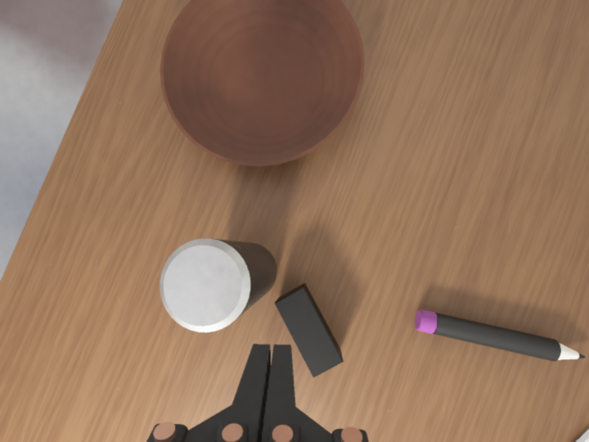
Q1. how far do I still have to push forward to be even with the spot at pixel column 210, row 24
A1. 0.28 m.

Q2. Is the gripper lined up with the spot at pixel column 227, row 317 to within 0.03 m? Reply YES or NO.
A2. NO.

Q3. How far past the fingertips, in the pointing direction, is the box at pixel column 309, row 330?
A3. 0.15 m.

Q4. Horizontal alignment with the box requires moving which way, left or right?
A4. Right.

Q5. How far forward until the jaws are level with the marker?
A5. 0.16 m.

